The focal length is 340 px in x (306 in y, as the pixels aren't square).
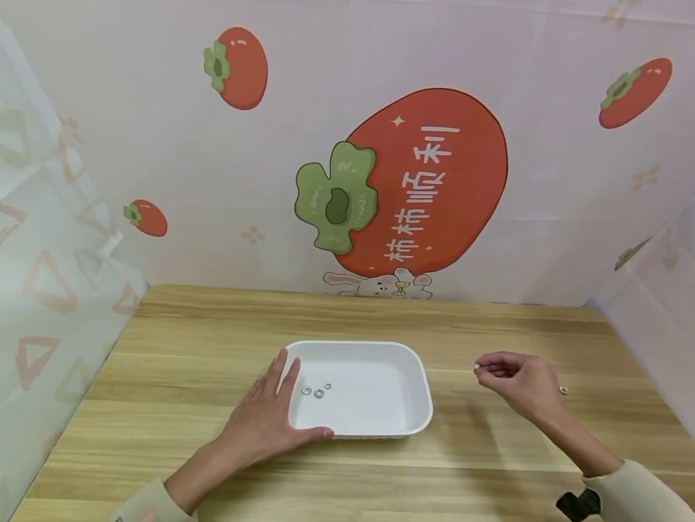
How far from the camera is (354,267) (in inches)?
26.46

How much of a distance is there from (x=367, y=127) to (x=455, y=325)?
0.47 meters

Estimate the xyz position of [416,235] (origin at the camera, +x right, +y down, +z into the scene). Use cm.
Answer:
(12.4, -5.0, 62.2)

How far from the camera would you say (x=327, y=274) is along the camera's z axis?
71.2cm

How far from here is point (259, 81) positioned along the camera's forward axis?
40.2cm

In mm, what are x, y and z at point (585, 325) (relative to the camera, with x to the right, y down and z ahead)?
(512, 153, 752)

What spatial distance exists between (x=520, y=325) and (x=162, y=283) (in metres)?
0.78

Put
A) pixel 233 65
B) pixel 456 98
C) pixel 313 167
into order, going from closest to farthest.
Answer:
pixel 233 65, pixel 456 98, pixel 313 167

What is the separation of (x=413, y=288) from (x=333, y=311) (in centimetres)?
18.2

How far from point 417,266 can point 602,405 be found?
41.3cm

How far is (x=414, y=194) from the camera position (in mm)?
553

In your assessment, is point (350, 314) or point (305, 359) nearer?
point (305, 359)

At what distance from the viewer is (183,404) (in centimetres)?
54.1

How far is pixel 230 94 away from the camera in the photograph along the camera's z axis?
1.340ft

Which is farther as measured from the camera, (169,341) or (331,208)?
(169,341)

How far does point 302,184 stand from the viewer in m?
0.53

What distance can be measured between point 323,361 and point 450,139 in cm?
43.9

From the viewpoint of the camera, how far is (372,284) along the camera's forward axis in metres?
0.72

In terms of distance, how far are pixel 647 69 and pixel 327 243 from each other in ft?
1.65

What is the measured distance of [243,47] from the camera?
373mm

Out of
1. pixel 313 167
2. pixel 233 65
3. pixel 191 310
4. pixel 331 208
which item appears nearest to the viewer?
pixel 233 65

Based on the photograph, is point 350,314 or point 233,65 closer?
point 233,65

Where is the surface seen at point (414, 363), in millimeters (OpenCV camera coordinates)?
(110, 189, 570)
